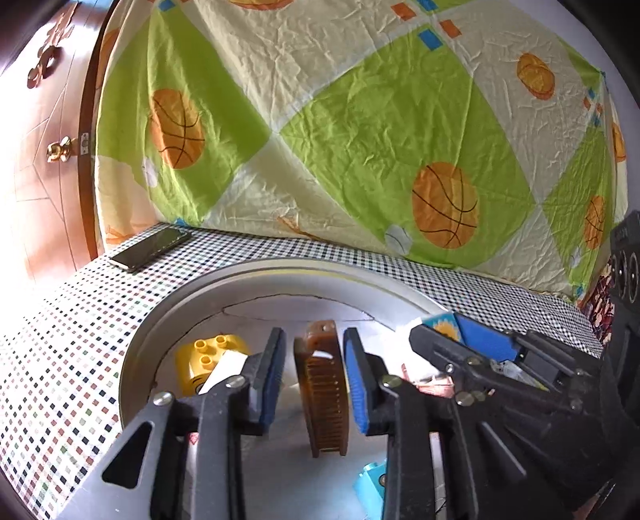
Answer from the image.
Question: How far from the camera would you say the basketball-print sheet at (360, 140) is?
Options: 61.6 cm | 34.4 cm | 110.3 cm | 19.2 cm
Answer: 34.4 cm

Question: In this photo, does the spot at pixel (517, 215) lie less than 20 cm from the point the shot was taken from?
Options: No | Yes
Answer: No

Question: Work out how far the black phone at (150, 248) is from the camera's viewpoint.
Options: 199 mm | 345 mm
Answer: 345 mm

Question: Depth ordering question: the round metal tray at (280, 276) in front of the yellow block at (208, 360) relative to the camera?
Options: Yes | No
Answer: No

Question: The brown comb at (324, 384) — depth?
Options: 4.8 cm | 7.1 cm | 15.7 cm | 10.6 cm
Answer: 10.6 cm

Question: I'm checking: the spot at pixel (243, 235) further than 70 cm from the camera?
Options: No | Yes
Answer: No

